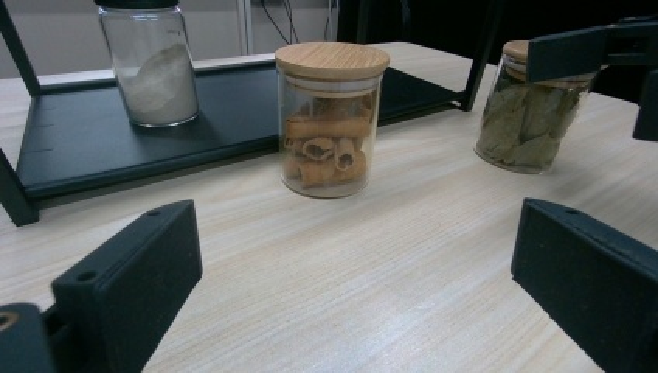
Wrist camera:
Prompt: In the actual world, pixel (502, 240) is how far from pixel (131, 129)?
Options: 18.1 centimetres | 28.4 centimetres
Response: 28.4 centimetres

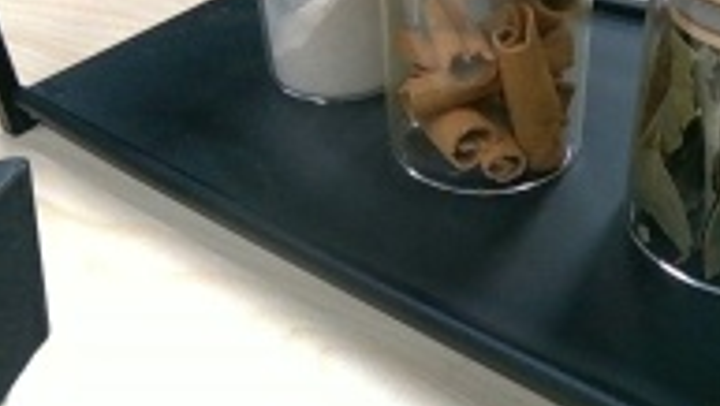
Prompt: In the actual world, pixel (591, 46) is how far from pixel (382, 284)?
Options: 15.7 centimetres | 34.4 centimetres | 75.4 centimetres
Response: 15.7 centimetres

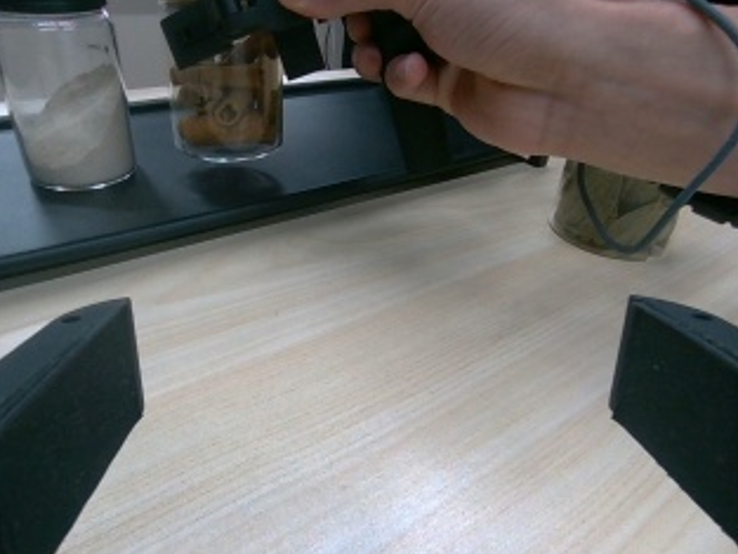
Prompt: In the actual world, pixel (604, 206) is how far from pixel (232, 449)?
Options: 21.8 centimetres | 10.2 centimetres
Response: 21.8 centimetres

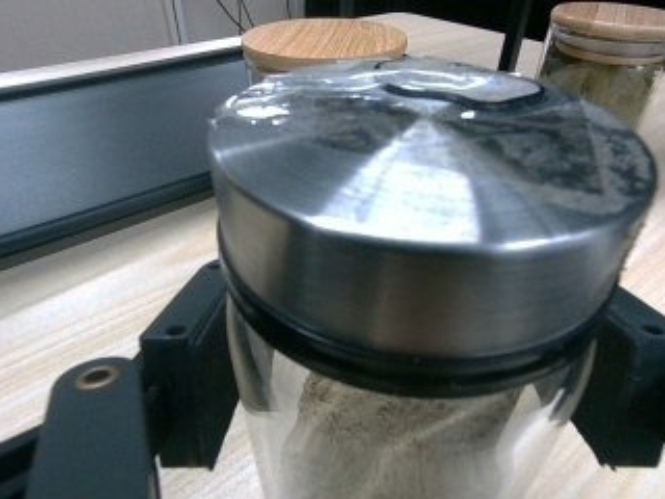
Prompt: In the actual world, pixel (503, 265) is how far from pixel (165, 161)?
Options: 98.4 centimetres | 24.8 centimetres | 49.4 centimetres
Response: 24.8 centimetres

